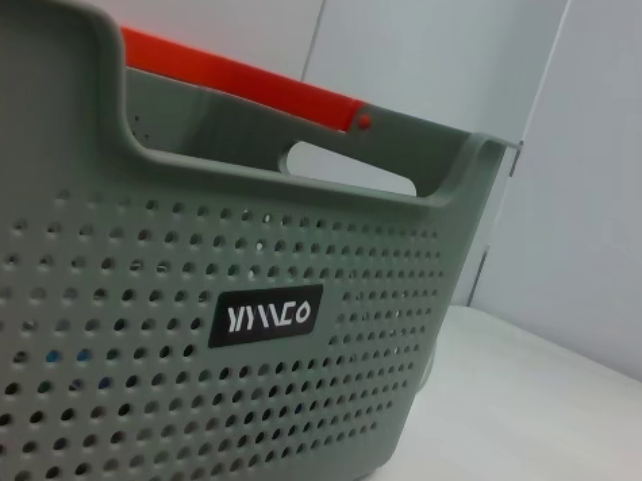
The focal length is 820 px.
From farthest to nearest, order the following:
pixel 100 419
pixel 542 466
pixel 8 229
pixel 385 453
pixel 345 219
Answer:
pixel 542 466
pixel 385 453
pixel 345 219
pixel 100 419
pixel 8 229

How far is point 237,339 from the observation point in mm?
309

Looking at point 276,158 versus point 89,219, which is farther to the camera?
point 276,158

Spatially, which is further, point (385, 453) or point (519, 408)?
point (519, 408)

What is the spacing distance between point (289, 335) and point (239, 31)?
319 millimetres

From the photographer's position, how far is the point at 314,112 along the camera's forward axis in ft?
1.778

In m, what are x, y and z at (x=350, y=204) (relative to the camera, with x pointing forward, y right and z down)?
(0.331, 0.012, -0.014)

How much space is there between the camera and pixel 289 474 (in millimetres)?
368

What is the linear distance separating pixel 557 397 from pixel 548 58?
405 millimetres

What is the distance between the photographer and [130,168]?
0.249 meters

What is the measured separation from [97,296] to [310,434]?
0.475 ft

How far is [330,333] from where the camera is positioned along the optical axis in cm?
35.4

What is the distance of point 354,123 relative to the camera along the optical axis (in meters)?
0.526

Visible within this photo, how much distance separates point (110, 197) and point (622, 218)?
73.4 centimetres

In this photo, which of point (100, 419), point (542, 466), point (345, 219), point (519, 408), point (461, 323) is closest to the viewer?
point (100, 419)

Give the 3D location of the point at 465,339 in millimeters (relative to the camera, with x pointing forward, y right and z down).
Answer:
(813, 143, 99)

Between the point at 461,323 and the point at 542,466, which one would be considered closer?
the point at 542,466

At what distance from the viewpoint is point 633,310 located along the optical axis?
0.867 m

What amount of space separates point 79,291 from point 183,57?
0.322m

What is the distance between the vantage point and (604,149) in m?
0.885

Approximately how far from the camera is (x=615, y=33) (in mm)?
878

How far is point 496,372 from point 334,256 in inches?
17.13

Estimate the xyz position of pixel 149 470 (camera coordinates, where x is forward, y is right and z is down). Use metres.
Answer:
(0.301, -0.061, 0.083)
